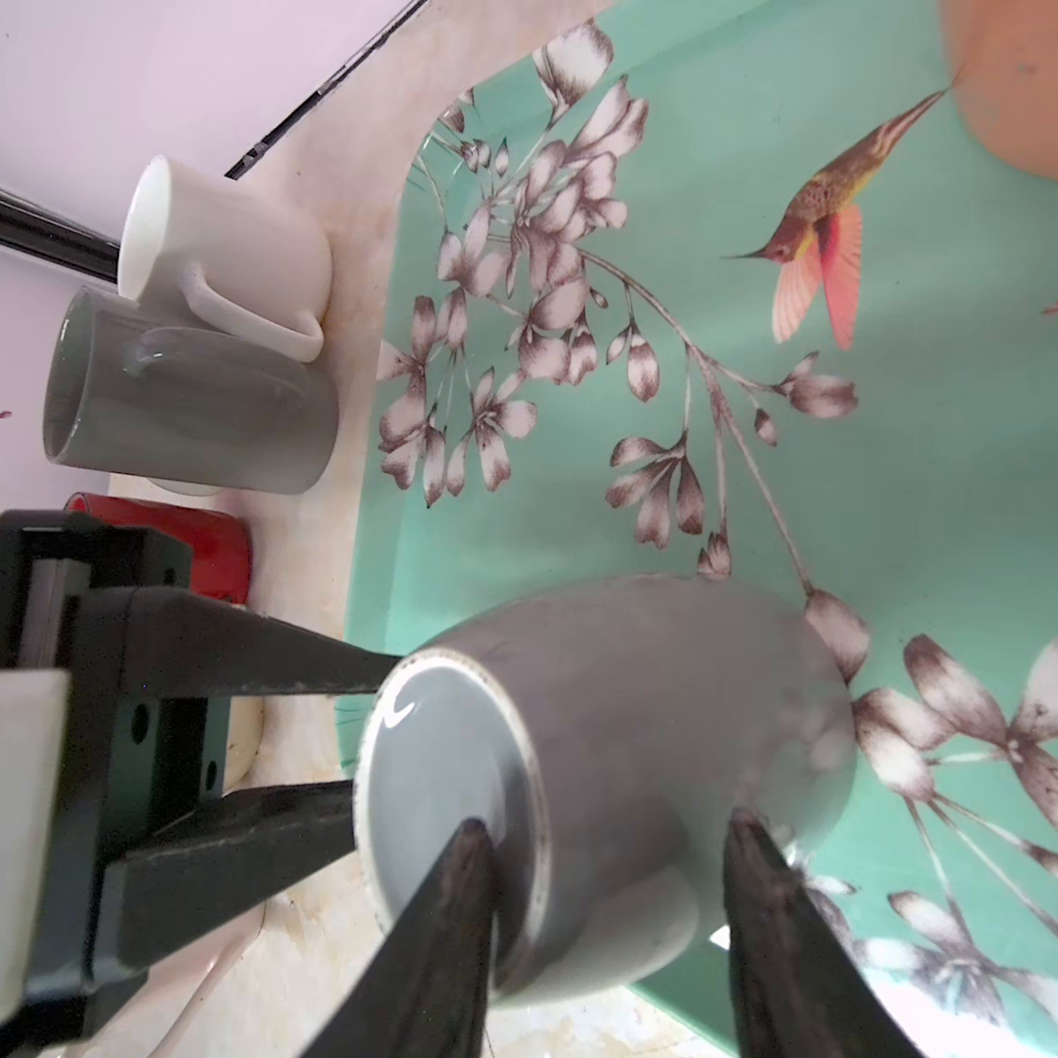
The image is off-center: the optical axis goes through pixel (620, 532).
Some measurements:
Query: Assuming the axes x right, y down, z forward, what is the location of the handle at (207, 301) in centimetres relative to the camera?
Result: (-20.5, -10.1, 30.6)
